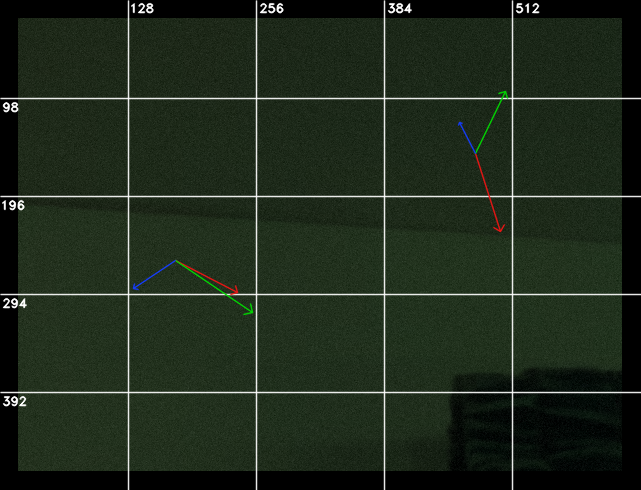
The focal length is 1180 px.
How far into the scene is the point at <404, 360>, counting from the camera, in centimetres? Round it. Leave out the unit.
33
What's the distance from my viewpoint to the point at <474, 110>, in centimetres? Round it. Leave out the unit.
36
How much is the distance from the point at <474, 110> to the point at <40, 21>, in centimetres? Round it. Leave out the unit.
13
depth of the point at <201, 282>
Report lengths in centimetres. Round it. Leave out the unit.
35
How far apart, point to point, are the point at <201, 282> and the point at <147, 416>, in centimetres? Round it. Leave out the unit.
6
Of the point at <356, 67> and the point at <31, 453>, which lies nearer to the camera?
point at <31, 453>
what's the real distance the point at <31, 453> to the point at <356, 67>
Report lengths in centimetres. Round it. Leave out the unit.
14
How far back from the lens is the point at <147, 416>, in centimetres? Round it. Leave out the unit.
30
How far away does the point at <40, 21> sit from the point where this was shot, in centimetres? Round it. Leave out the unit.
34
